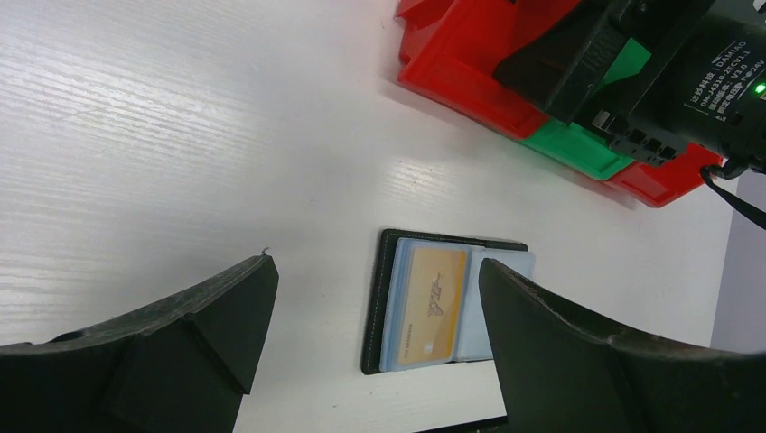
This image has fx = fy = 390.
Of right or left, which half of the picture contains the part of the green tray at x=562, y=142?
Right.
After flipping this image so left swaps with right, is the green tray at x=562, y=142 on the left or right?
Left.
